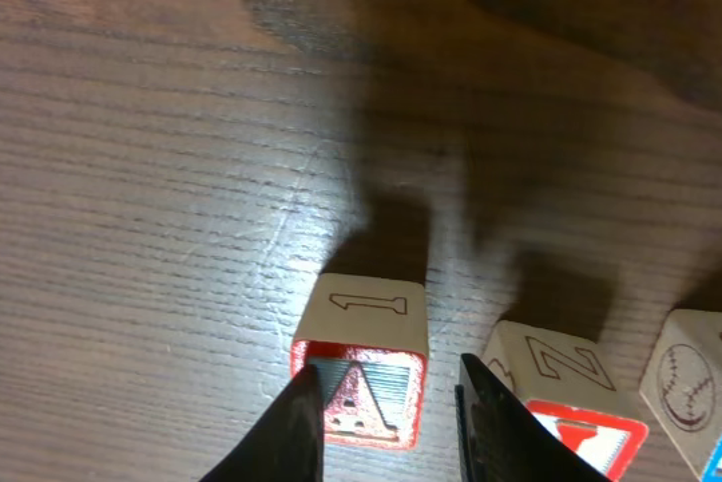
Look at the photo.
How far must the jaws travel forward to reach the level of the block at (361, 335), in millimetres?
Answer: 5 mm
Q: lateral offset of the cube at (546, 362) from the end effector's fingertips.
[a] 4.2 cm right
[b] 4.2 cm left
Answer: [a] 4.2 cm right
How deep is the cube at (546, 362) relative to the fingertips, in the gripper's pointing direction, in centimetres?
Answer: 1.3 cm
